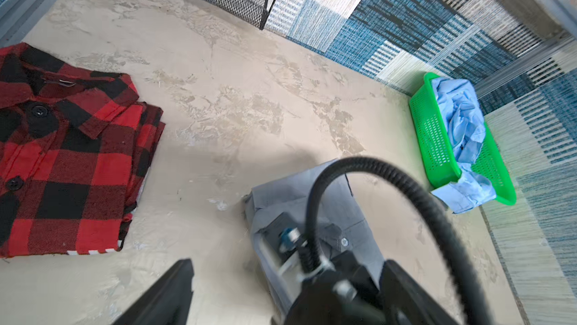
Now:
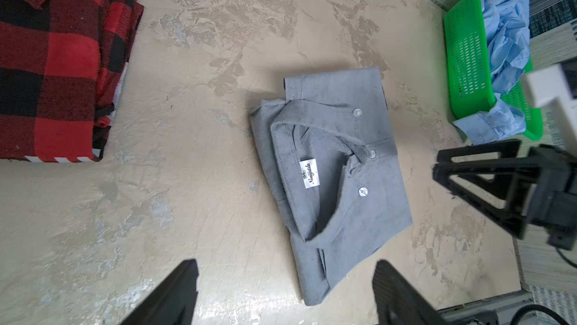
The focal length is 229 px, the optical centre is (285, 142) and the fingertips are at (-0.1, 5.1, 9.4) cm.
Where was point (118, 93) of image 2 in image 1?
[140, 192]
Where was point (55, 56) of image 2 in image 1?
[100, 170]
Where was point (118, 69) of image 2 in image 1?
[143, 174]
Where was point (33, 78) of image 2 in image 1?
[83, 189]
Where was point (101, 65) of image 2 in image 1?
[131, 173]
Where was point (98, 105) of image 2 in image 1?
[126, 204]
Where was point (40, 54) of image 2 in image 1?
[90, 170]
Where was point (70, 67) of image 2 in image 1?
[110, 178]
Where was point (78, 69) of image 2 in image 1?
[115, 179]
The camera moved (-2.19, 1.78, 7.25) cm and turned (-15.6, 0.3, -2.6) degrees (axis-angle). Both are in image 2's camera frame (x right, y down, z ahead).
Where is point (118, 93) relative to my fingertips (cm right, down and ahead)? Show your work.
Same point in image 1: (140, 192)
Lens distortion: small, but non-square pixels can throw off triangulation
Depth ~ 24.5 cm
Right of the camera ~ -17.9 cm
Down from the camera ~ -4.8 cm
Offset = (right, down, depth) - fingertips = (-17.9, -4.8, 24.5) - (-0.1, 5.1, 9.4) = (-17.8, -9.9, 15.1) cm
Between the fingers? no
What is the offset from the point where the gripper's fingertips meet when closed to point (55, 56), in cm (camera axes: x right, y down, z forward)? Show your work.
Same point in image 1: (100, 170)
Lens distortion: small, but non-square pixels can throw off triangulation
Depth ~ 20.3 cm
Right of the camera ~ -20.5 cm
Down from the camera ~ -7.2 cm
Offset = (right, down, depth) - fingertips = (-20.5, -7.2, 20.3) - (-0.1, 5.1, 9.4) = (-20.4, -12.3, 10.9) cm
Between the fingers? no
